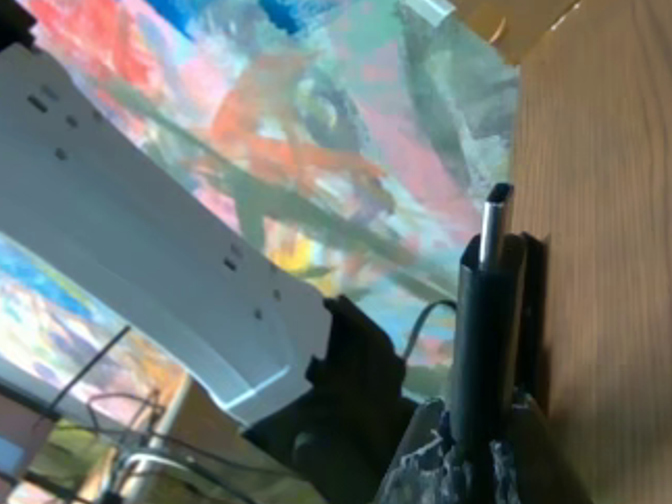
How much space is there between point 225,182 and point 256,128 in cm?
13.4

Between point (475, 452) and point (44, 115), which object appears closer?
point (475, 452)

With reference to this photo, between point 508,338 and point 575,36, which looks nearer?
point 508,338

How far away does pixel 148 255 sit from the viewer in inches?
12.20

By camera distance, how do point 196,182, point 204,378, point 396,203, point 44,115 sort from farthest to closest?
point 196,182 → point 396,203 → point 204,378 → point 44,115

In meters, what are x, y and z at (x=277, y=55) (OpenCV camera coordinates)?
(-0.077, -0.271, 0.939)

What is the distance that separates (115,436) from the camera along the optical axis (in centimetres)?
157.3

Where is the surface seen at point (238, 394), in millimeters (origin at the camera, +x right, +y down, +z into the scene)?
(-44, 67, 340)

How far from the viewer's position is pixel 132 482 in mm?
1424

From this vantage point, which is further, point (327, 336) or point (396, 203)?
point (396, 203)

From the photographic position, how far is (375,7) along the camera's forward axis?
0.852 meters

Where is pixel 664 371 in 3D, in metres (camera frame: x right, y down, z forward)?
(0.179, 0.066, 0.349)

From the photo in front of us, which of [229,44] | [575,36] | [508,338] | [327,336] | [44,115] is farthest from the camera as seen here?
[229,44]

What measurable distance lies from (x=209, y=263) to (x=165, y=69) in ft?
2.473

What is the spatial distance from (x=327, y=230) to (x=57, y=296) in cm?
56.9

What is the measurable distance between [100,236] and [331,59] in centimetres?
67.8

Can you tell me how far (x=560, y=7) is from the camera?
2.470 feet

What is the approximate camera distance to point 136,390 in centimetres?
149.9

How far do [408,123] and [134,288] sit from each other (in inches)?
27.96

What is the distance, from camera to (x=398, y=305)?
49.31 inches

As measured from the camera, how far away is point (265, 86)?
0.982 metres

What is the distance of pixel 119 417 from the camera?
1565 millimetres
